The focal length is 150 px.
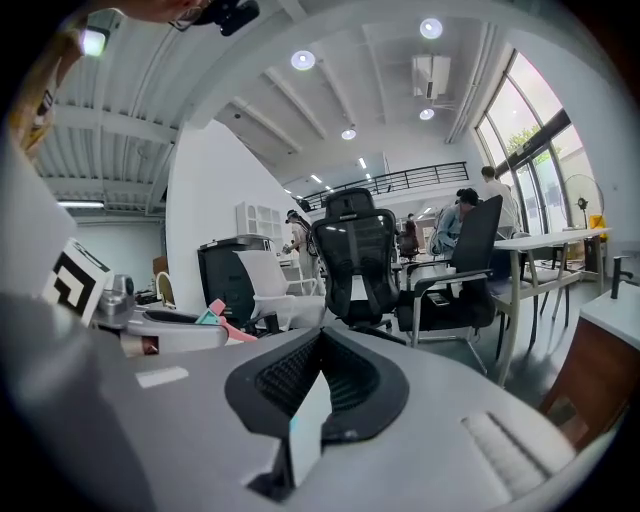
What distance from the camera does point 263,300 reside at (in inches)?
34.40

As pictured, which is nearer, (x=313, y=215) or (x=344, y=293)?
(x=344, y=293)

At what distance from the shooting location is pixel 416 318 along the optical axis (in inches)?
22.70

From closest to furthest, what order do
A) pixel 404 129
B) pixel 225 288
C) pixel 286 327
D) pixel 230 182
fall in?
pixel 286 327
pixel 225 288
pixel 230 182
pixel 404 129

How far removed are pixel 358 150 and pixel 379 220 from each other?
5.833 m

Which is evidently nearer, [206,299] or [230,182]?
[206,299]

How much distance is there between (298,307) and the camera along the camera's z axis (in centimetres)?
93.9

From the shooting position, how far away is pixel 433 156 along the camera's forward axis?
13.088 feet

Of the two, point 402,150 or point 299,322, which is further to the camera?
point 402,150

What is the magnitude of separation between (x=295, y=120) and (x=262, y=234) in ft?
16.620

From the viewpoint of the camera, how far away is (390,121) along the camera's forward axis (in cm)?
418.4

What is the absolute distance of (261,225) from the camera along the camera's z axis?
9.209 feet

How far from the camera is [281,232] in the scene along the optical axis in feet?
11.088

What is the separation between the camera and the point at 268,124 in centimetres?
437.2

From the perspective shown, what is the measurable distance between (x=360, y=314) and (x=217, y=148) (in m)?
3.332

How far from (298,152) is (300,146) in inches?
10.98

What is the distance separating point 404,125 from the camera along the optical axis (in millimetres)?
4059

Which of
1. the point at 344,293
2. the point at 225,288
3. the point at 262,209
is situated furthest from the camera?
the point at 262,209

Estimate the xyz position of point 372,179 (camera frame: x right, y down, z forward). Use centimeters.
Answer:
(195.5, -288.2, 528.9)

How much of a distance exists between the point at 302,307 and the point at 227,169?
110.88 inches

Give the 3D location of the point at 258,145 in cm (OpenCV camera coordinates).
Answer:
(-263.3, -455.3, 522.6)

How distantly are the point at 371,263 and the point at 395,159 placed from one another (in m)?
5.609

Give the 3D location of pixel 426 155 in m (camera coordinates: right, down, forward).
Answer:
(3.674, -3.471, 4.091)
